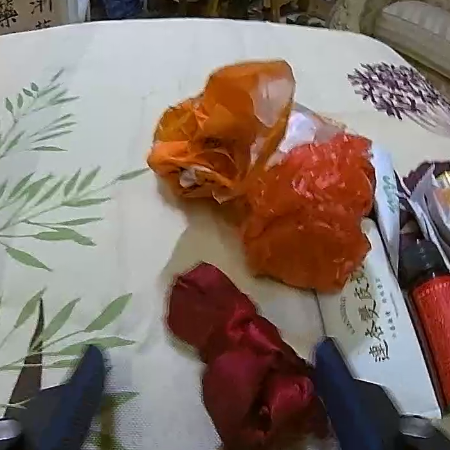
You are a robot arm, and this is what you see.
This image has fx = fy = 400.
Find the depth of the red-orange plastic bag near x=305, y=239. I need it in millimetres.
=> About 130 millimetres from the camera.
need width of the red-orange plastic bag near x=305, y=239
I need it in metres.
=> About 0.042 metres, judging by the image.
